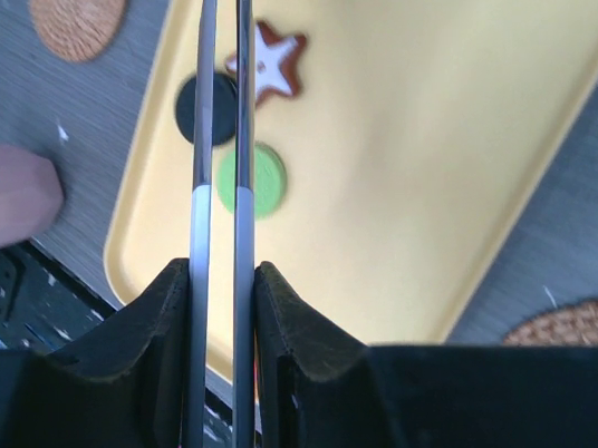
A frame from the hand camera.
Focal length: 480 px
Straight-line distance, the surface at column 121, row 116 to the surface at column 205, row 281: 25 cm.
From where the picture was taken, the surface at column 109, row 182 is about 34 cm away.
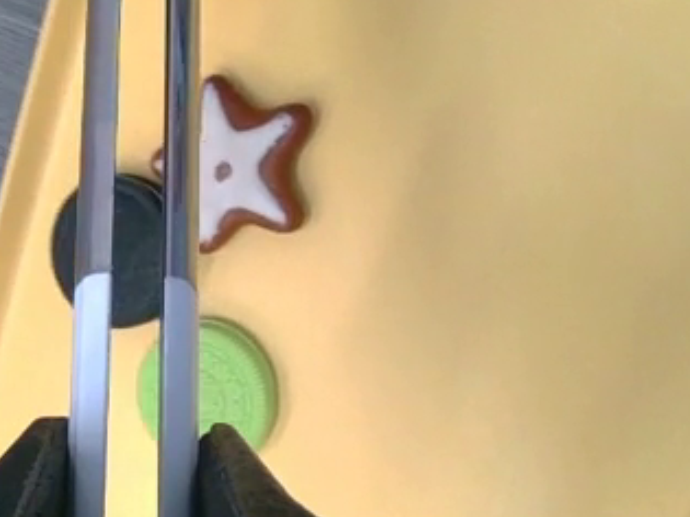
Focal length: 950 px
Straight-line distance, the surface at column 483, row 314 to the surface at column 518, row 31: 7 cm.
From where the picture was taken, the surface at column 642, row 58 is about 24 cm away.
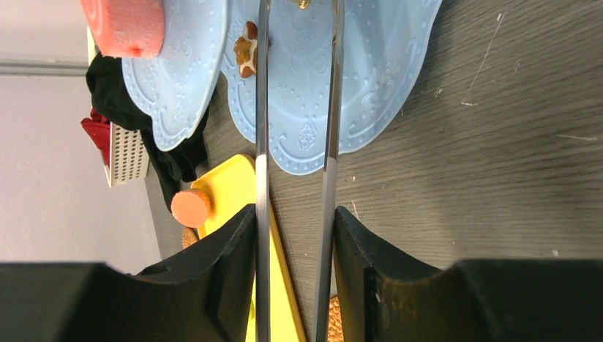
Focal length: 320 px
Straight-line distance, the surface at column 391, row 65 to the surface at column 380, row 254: 13 cm.
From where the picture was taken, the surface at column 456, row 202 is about 18 cm away.
